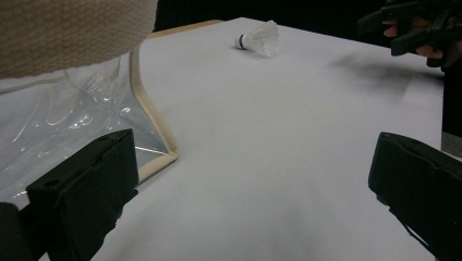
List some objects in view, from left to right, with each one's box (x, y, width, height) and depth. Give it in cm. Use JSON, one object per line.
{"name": "clear plastic bag", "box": [0, 49, 178, 159], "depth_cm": 24.5}
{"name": "white shuttlecock", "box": [235, 21, 44, 37], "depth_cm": 44.7}

